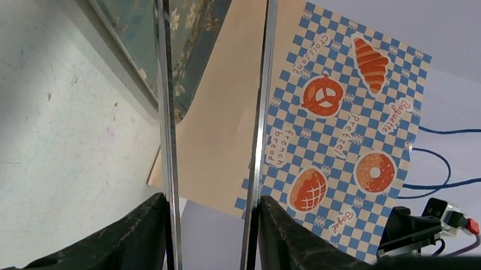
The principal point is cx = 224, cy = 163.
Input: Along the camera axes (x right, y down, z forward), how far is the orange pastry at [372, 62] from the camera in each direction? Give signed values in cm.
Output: (18.3, -12.4, 41.8)
